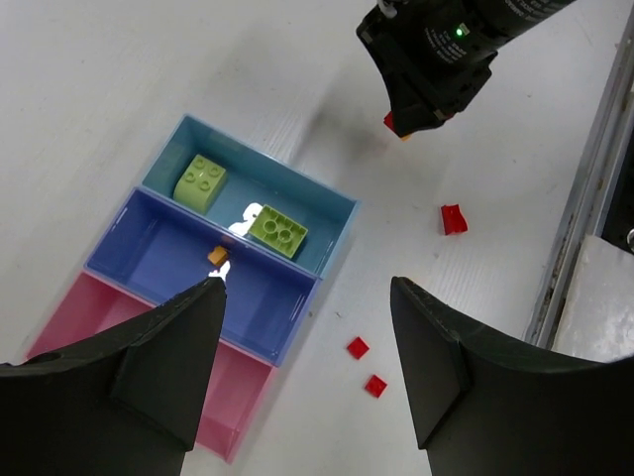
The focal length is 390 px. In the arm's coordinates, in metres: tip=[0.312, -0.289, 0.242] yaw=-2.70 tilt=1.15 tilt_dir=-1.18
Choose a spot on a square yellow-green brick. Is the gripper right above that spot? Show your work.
Square yellow-green brick: pixel (203, 178)
Where the gripper would land: (290, 319)
Gap right in the picture ≈ -0.082 m
Gap up in the picture ≈ 0.128 m
Picture right, in the arm's axes = (cos(yaw), sin(yaw)) = (cos(-2.70), sin(-2.70)) = (-0.904, -0.427)
Picture up, in the arm's axes = (-sin(yaw), cos(yaw)) = (0.427, -0.904)
Move = gap right × picture right + gap up × picture up = -0.082 × (-0.904, -0.427) + 0.128 × (0.427, -0.904) = (0.129, -0.081) m
Goal = tip + move = (0.312, -0.289) + (0.129, -0.081) = (0.441, -0.370) m
Distance to move = √(0.129² + (-0.081)²) = 0.152 m
Lined up (within 0.02 m)? 0.152 ≥ 0.02, so no
